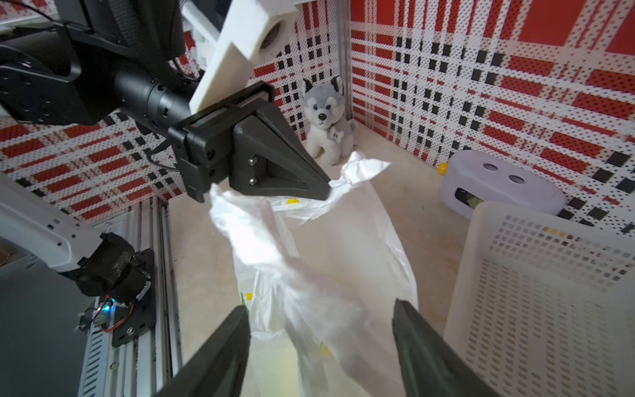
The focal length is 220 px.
How do pixel (482, 157) and pixel (283, 151) compare, which is closer to the camera? -> Comparing pixel (482, 157) with pixel (283, 151), the nearer to the camera is pixel (283, 151).
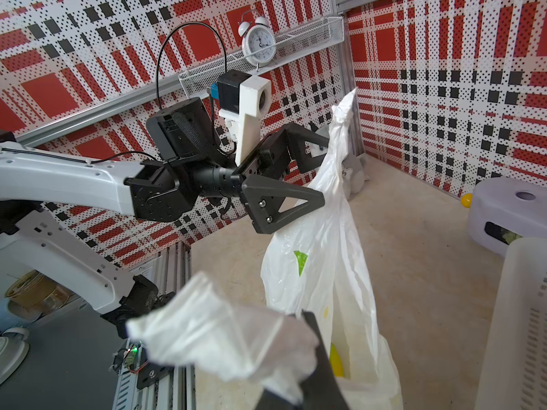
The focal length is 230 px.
How do pixel (178, 186) and pixel (251, 120) compare, which is closer to the camera? -> Comparing pixel (178, 186) with pixel (251, 120), the nearer to the camera is pixel (251, 120).
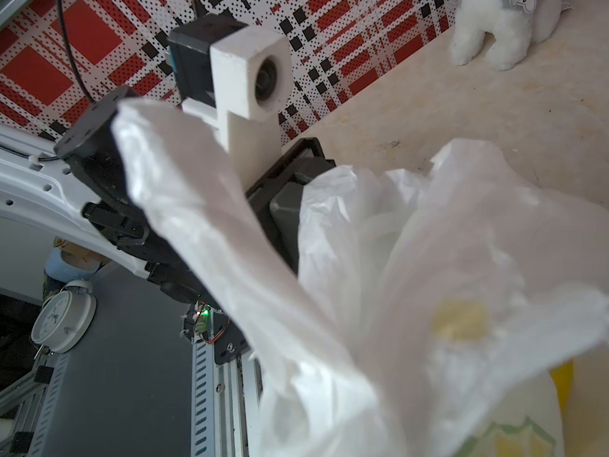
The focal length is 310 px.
How do pixel (100, 328) and pixel (457, 81) compare, which is closer to the camera? -> Comparing pixel (100, 328) with pixel (457, 81), the nearer to the camera is pixel (457, 81).
